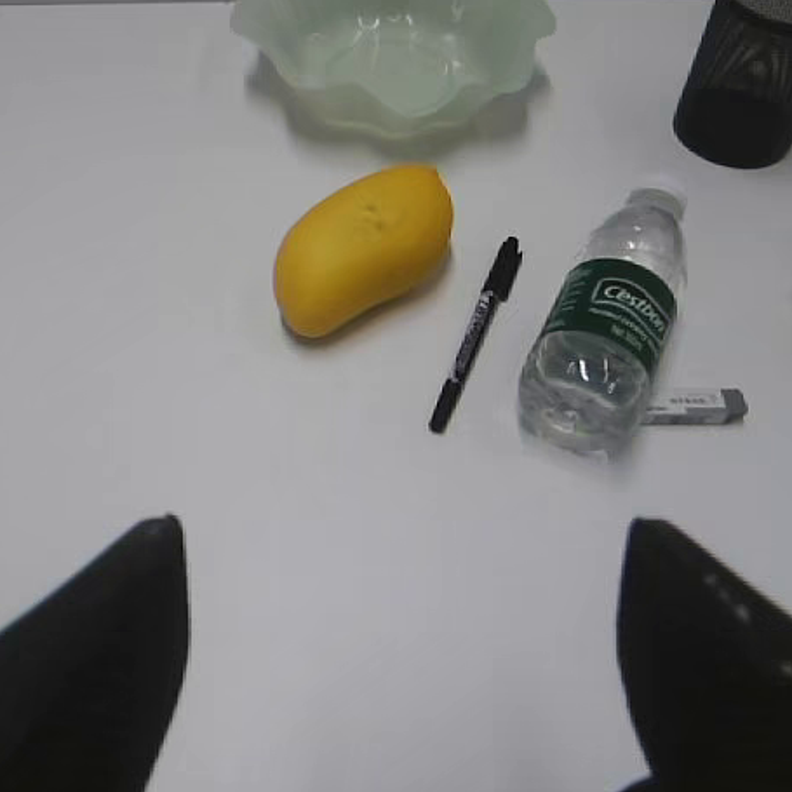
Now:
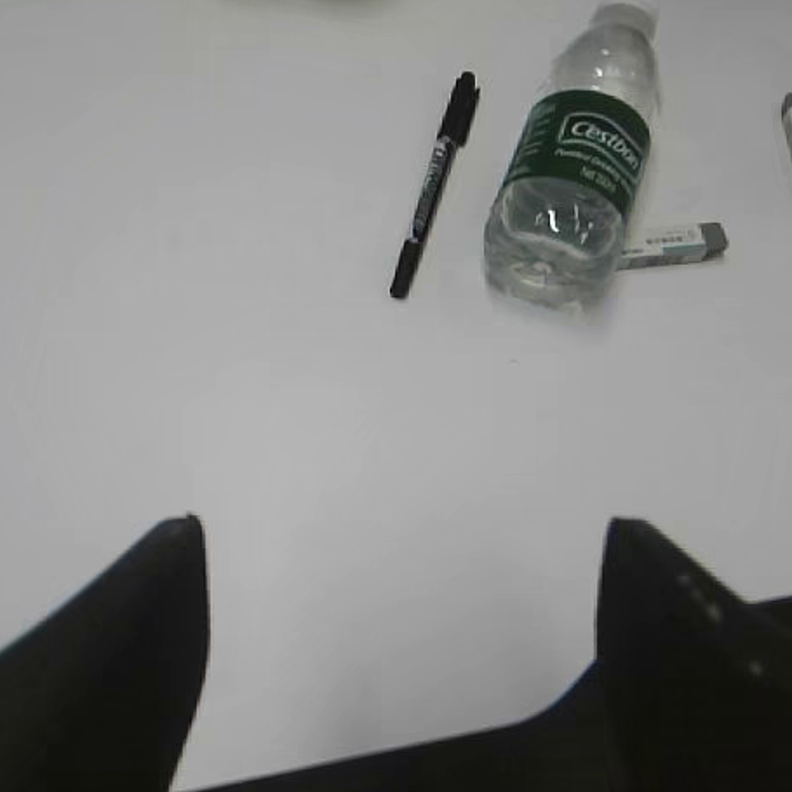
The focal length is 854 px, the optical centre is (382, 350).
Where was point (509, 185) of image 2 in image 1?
[544, 336]
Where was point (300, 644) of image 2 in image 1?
[316, 757]
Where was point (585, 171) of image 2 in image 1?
[615, 329]
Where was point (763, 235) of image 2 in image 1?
[781, 405]
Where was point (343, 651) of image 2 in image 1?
[358, 769]
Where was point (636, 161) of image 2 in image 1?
[662, 325]
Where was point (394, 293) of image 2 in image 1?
[432, 426]
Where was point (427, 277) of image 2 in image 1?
[463, 416]
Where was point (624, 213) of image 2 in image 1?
[649, 371]
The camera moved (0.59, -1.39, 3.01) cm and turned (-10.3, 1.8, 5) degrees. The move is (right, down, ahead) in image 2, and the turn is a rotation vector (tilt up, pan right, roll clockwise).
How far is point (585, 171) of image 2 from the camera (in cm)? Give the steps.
Match in image 1: (615, 329)
Lens distortion: small
Corrected for the turn = (615, 329) rotated by (10.3, -1.8, -5) degrees = (582, 154)
Disparity in y = 154 - 171 = -17 px
Pixels from centre = 154 - 350 = -196 px
Depth = (focal length * move down - pixels from centre * move ahead) / disparity = (854 * (-1.39) - (-196) * 3.01) / (-17) = (-1187.06 - (-589.96)) / (-17) = -597.1 / (-17) = 35.1 cm
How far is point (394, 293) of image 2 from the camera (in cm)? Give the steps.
Match in image 1: (432, 426)
Lens distortion: small
Corrected for the turn = (432, 426) rotated by (10.3, -1.8, -5) degrees = (405, 269)
Disparity in y = 269 - 293 = -24 px
Pixels from centre = 269 - 350 = -81 px
Depth = (focal length * move down - pixels from centre * move ahead) / disparity = (854 * (-1.39) - (-81) * 3.01) / (-24) = (-1187.06 - (-243.81)) / (-24) = -943.25 / (-24) = 39.3 cm
